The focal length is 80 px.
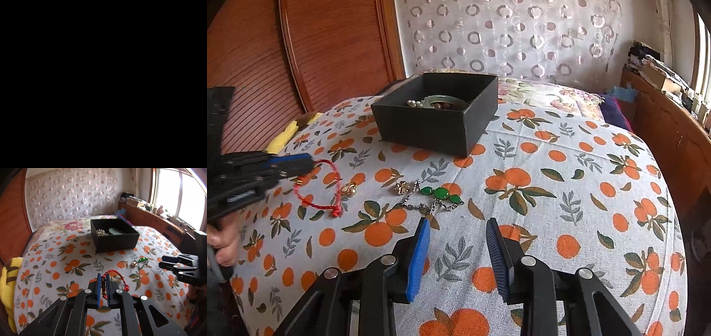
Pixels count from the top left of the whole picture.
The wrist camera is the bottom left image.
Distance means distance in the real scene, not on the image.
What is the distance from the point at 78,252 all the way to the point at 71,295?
13.0 centimetres

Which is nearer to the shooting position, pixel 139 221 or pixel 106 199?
pixel 139 221

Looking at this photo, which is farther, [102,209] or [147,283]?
[102,209]

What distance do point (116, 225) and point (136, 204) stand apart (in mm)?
1646

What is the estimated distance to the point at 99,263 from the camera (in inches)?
7.94

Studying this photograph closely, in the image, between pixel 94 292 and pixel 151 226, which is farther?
pixel 151 226

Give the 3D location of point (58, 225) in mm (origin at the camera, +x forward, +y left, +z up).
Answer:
(998, 670, 448)

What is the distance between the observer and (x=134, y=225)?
1678mm

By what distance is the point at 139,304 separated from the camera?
0.059 meters

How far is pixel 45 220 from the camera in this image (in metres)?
1.487

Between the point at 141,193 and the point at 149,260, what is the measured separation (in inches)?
89.51

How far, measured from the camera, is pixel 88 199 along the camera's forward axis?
160.9 cm

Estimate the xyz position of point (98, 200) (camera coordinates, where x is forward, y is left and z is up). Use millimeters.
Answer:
(1707, 120, 1441)

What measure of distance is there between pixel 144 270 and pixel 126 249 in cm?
8.8

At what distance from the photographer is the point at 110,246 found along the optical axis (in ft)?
0.716

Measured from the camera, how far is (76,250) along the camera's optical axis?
232 millimetres

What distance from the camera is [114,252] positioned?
9.21 inches
